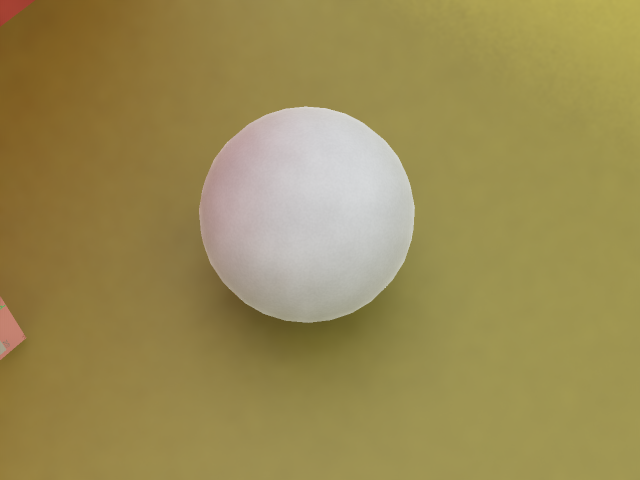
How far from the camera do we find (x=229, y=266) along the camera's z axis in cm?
32.6

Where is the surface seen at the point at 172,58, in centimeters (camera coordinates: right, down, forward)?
(-5.6, -6.9, 41.3)

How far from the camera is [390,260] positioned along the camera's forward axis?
0.327 metres

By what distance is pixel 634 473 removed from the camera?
1.123ft

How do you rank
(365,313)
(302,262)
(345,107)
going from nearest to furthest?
(302,262) → (365,313) → (345,107)

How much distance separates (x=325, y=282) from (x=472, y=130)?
0.112 m

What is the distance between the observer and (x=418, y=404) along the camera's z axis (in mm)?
352

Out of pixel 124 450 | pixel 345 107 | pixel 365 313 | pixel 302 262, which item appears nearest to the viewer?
pixel 302 262

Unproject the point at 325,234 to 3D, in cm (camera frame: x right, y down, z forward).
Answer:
(0.2, -0.2, 31.2)

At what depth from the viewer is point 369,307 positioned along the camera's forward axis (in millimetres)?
367

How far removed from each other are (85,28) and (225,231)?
141 mm

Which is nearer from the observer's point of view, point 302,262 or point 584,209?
point 302,262

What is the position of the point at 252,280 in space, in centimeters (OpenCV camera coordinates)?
(-2.0, 1.2, 32.2)

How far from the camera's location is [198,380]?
1.165 feet

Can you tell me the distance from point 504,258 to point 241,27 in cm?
13.7

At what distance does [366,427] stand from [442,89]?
5.31 inches

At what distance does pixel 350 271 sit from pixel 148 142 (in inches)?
4.53

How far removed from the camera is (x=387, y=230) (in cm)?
32.1

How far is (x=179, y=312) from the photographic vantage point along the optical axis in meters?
0.366

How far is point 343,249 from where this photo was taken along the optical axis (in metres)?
0.314

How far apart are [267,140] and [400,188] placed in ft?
0.140

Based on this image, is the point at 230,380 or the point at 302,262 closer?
the point at 302,262

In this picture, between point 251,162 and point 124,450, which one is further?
point 124,450
